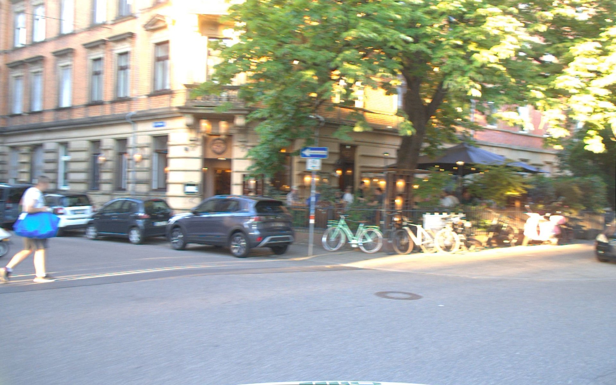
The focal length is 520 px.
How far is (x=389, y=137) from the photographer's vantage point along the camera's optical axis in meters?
24.8

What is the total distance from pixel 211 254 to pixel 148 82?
10533 mm

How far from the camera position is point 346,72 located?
33.8 ft

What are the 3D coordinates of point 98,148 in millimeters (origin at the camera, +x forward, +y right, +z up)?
(24827, -10301, 1880)

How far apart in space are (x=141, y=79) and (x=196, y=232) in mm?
10044

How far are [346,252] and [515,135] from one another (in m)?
19.6

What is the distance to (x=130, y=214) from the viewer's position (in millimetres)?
16921

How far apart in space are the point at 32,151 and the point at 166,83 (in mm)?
9881

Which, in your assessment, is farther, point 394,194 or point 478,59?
point 394,194

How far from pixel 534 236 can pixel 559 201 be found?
8.02 feet

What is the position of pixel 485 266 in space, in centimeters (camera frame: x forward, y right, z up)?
(1311, 437, -186)

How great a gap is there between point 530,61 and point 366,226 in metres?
6.11

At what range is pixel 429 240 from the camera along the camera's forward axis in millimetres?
15383

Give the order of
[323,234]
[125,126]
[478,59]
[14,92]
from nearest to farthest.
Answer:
[478,59]
[323,234]
[125,126]
[14,92]

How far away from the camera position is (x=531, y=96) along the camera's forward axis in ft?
39.4

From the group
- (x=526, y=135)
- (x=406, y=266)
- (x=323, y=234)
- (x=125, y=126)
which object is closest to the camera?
(x=406, y=266)

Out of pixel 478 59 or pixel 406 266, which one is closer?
pixel 478 59

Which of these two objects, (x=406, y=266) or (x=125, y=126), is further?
(x=125, y=126)

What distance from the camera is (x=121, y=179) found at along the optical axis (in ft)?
76.9

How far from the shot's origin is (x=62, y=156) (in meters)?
26.1

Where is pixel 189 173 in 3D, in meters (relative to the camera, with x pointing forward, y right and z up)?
(20.28, -4.85, 0.61)

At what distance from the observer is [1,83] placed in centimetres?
2916

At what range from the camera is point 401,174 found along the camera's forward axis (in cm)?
1756
